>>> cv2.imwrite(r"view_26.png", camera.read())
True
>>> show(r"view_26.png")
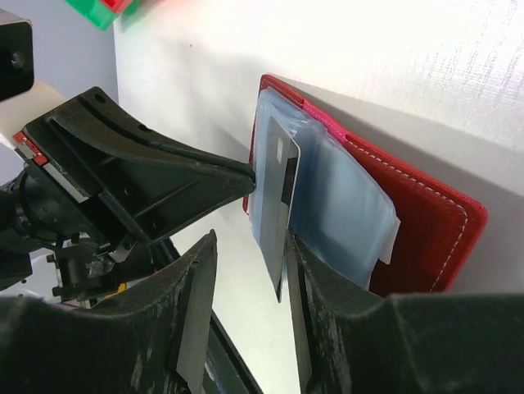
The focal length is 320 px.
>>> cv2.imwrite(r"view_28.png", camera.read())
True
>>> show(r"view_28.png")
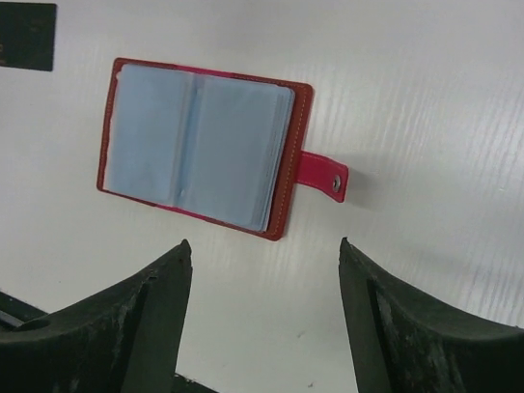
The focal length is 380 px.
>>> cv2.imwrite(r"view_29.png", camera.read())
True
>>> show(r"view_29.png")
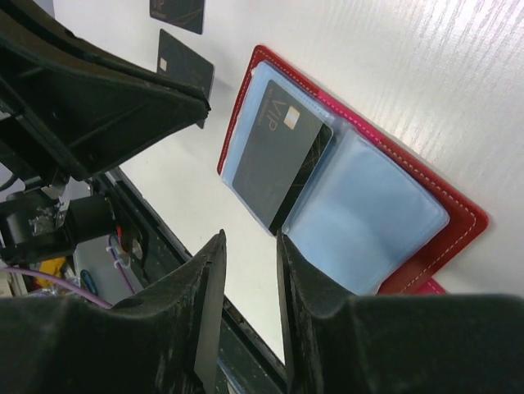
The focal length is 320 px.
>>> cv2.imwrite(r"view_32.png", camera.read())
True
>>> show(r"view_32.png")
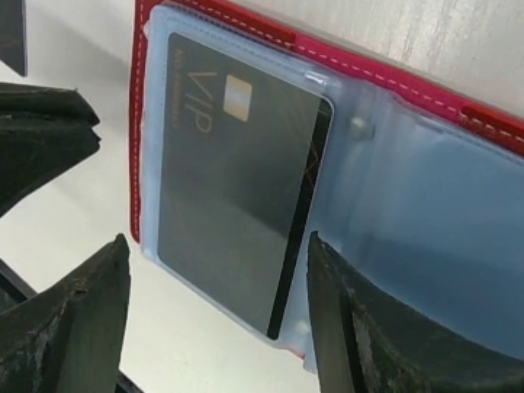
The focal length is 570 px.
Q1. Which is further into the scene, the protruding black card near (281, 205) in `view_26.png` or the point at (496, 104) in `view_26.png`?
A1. protruding black card near (281, 205) in `view_26.png`

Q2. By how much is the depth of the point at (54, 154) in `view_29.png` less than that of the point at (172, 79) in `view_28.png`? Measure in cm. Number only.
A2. 9.7

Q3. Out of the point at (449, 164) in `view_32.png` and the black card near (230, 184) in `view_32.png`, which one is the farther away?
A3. black card near (230, 184) in `view_32.png`

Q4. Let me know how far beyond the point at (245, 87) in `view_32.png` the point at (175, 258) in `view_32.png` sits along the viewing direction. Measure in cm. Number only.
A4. 4.9

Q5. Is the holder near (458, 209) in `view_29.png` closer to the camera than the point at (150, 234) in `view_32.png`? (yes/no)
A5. Yes.

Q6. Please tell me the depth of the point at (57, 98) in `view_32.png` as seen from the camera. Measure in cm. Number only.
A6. 16.0

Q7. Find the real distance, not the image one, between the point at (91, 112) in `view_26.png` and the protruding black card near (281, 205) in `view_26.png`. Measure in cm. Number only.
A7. 12.9

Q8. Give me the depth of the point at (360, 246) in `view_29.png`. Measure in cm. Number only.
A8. 16.5

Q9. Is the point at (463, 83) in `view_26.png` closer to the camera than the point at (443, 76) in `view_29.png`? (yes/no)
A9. Yes.

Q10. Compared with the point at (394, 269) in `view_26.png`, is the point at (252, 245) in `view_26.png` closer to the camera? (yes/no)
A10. No.

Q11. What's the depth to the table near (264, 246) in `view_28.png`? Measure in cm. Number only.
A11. 26.1

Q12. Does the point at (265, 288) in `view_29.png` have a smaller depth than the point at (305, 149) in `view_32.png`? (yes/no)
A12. No.

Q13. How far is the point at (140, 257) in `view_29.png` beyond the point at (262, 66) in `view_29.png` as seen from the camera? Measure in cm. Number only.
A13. 25.5

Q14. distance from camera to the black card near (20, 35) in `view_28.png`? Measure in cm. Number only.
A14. 33.2

